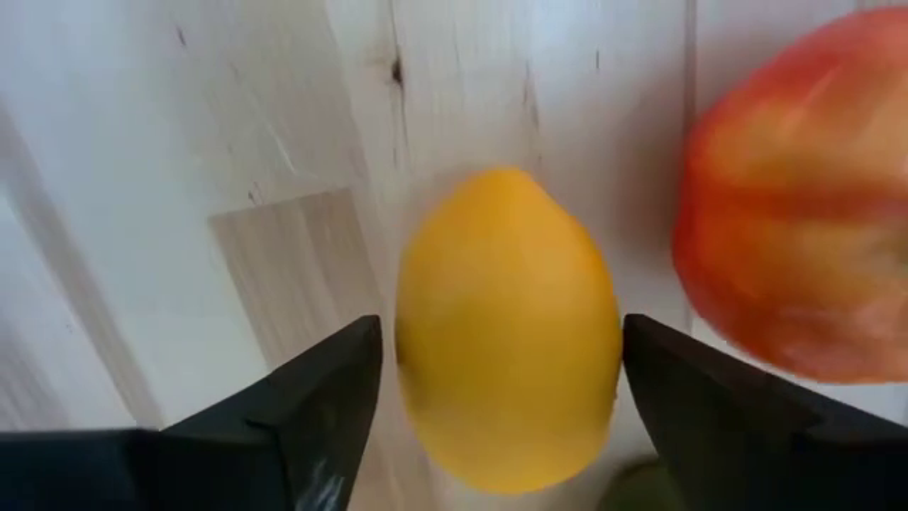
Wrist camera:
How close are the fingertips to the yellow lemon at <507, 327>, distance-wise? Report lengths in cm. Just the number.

2.2

